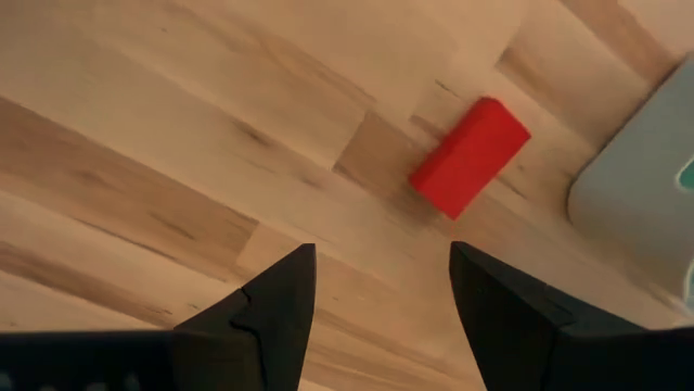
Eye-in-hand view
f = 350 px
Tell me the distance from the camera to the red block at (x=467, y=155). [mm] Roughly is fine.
I'd say 181 millimetres.
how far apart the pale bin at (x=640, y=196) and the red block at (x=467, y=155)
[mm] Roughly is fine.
It's about 83 millimetres.
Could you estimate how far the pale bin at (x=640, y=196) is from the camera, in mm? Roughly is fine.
168 millimetres, roughly.
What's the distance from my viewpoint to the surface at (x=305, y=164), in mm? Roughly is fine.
187 millimetres.
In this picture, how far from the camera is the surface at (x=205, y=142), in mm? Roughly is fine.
176 millimetres, roughly.
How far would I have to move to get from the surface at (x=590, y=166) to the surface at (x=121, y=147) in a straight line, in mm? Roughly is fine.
About 257 millimetres.
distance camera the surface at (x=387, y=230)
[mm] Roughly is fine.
Close to 207 millimetres.
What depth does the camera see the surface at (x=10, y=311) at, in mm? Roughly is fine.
Looks like 190 millimetres.
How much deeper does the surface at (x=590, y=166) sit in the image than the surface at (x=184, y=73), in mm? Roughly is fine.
by 45 millimetres
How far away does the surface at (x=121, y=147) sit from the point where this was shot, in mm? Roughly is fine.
I'd say 171 millimetres.
